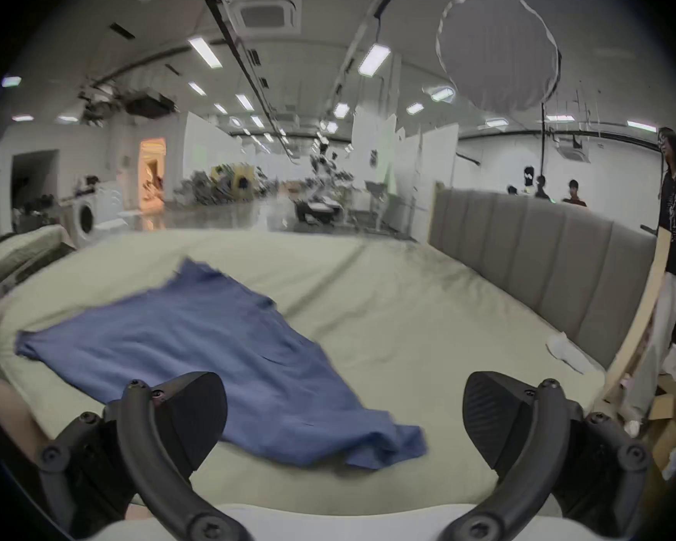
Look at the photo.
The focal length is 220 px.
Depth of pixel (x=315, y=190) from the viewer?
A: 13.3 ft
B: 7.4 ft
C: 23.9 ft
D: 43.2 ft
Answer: A
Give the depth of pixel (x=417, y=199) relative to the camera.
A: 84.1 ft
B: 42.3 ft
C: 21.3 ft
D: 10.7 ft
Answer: D
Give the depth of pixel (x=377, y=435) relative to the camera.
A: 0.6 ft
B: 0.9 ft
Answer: A
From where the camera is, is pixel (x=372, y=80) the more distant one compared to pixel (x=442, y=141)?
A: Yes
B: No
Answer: A
